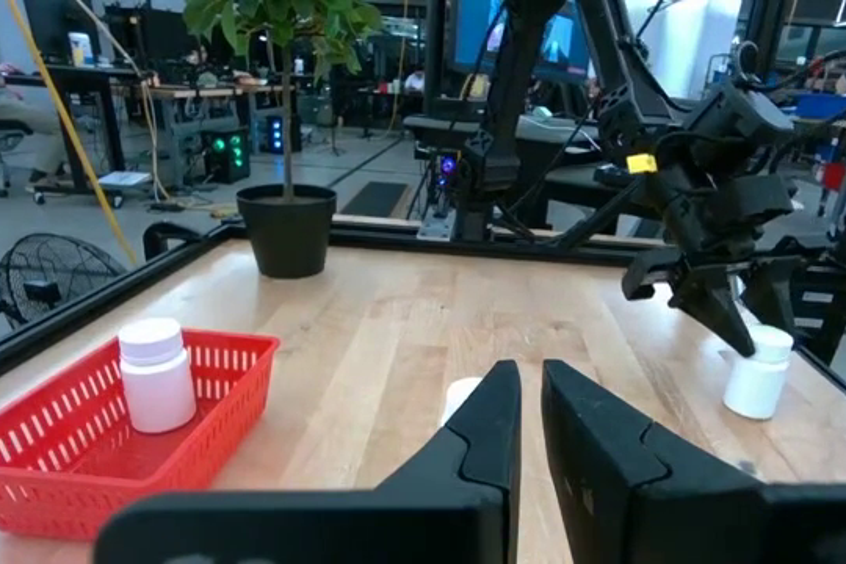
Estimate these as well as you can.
Up or down in the image: which way must the white cap at (152, 336) move to reach the red basket at (44, 439)?
down
Straight-line check: does the bottle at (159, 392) lie within 61 centimeters of the fingertips? Return a boolean.
True
Is the robot hand farther left than the red basket at (44, 439)? Return a boolean.
False
To line up sideways with the white cap at (152, 336), should the gripper move to the left or to the right?
left
